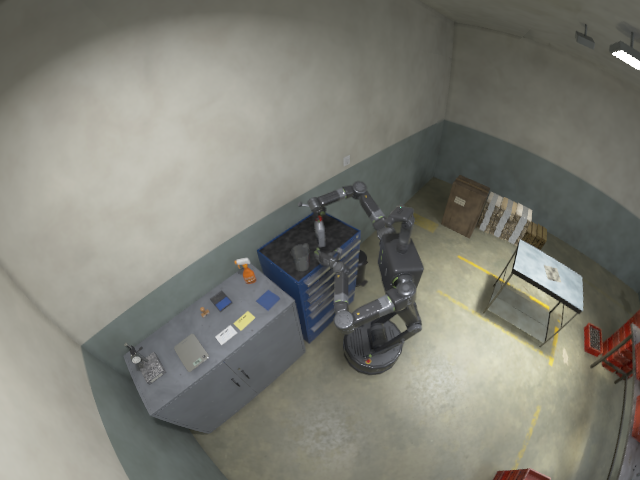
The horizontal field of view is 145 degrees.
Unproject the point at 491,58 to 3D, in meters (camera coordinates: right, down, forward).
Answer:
(2.648, -2.802, 2.539)

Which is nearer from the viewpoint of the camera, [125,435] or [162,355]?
[125,435]

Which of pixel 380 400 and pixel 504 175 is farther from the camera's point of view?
pixel 504 175

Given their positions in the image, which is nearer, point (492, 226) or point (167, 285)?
point (167, 285)

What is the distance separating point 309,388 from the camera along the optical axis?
6.355 feet

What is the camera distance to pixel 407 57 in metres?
2.127

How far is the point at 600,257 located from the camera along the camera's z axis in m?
2.498

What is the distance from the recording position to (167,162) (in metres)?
1.061

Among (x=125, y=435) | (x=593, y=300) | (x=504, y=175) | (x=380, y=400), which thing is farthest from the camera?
(x=504, y=175)

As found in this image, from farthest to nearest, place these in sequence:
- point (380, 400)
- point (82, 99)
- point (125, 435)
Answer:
1. point (380, 400)
2. point (125, 435)
3. point (82, 99)

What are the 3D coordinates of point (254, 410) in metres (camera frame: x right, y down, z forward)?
(-0.562, 1.464, 1.777)

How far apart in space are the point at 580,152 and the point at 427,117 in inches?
104.33

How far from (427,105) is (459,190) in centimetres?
128.6

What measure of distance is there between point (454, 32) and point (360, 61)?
2.781 m

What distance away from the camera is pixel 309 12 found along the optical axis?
1.145 metres

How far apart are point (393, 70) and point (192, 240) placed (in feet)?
7.774

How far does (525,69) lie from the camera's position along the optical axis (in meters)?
2.249

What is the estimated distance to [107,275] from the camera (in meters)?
1.010

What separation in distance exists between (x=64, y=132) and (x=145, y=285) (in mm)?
961

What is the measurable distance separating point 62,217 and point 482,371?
3.276 metres

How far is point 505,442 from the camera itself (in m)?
1.282

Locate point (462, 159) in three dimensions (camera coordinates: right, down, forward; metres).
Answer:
(2.593, -1.465, 3.935)

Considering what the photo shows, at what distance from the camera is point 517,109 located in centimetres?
272.0
